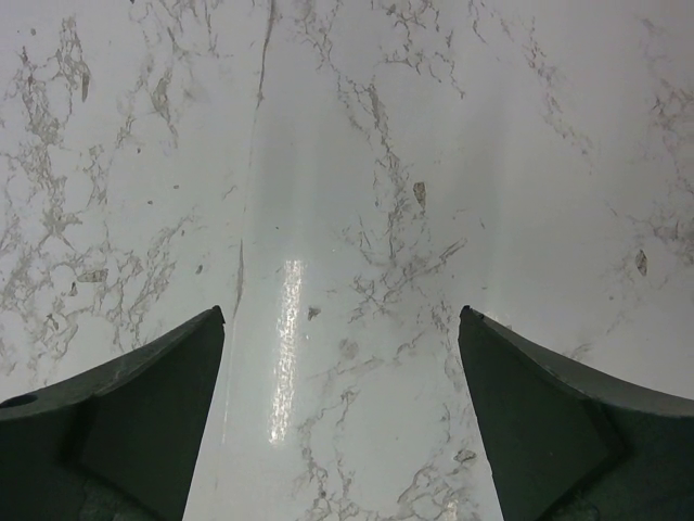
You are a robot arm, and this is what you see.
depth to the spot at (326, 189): 0.268 meters
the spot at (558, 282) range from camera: 0.242 meters
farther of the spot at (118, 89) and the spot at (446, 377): the spot at (118, 89)
